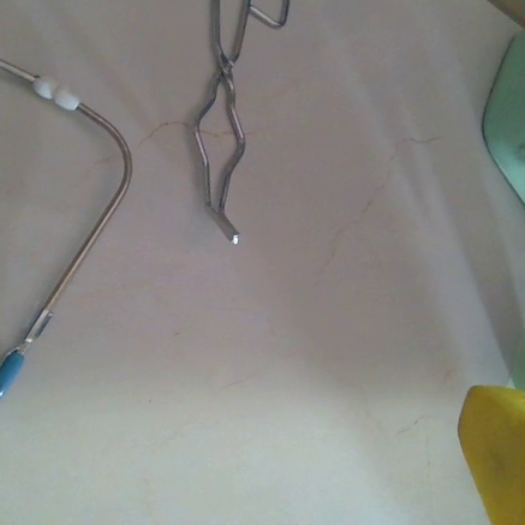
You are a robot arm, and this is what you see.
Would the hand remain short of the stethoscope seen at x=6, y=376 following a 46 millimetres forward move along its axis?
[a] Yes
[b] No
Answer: [a]
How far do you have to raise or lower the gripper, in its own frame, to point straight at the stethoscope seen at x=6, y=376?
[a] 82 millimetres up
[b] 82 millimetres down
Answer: [b]
